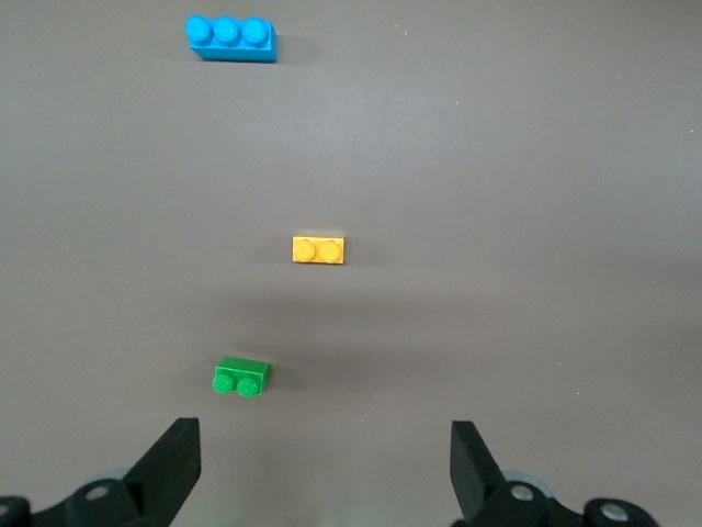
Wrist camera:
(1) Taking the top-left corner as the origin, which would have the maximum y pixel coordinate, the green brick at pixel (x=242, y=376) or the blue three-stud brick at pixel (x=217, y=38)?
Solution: the green brick
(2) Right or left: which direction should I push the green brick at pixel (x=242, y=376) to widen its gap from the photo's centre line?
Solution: left
